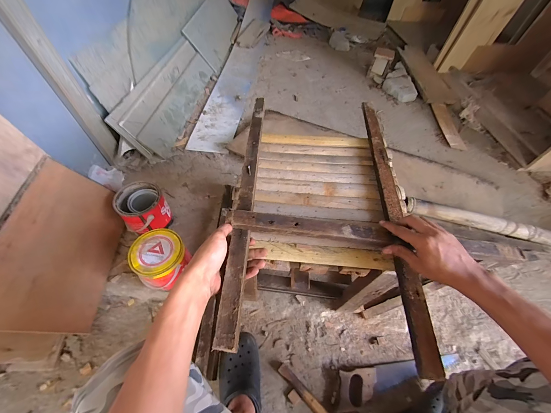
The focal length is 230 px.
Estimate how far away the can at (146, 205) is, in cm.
87.2
